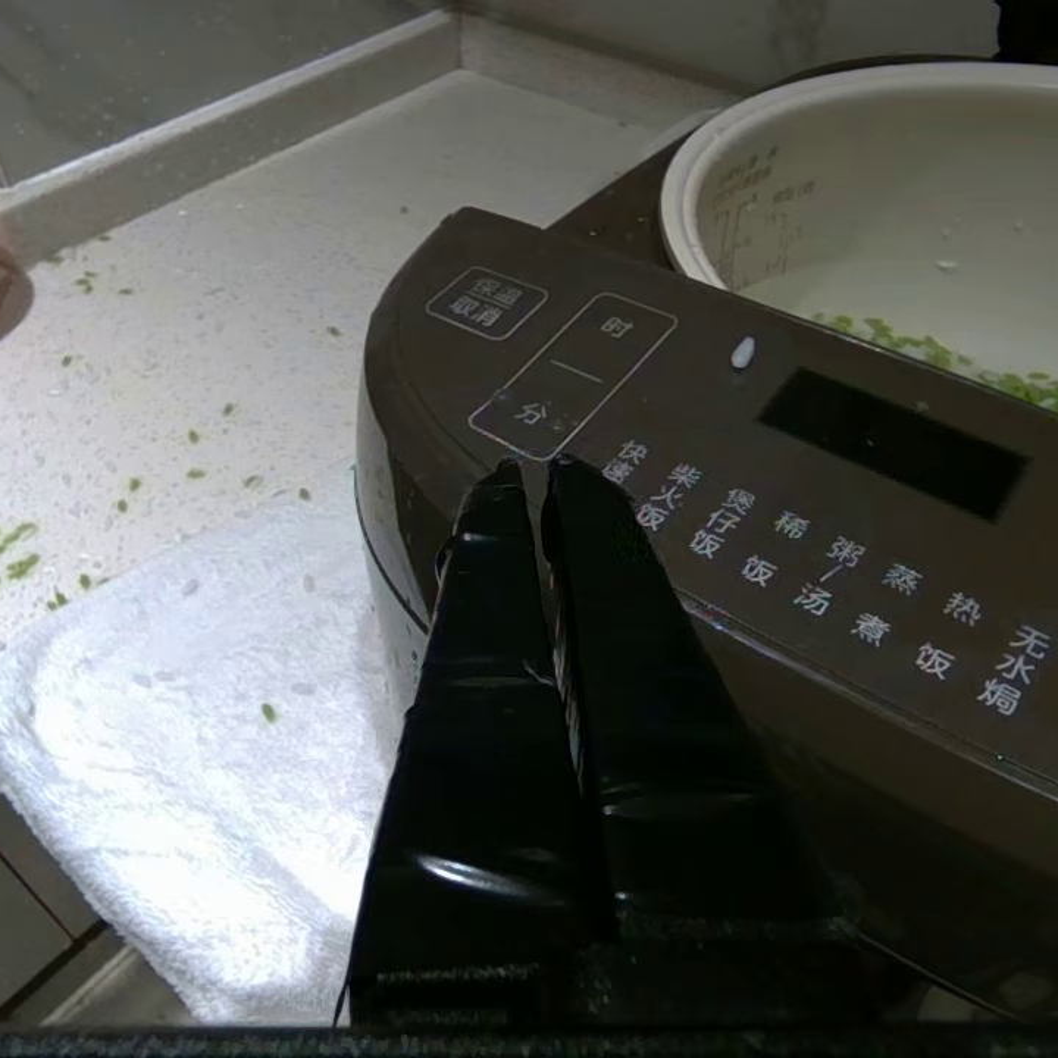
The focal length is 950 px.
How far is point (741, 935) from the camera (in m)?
0.069
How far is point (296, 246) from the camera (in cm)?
59.0
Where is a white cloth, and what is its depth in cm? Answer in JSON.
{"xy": [199, 805], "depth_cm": 32.9}
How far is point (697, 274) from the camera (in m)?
0.250
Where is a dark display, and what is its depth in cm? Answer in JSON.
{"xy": [949, 465], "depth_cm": 15.9}
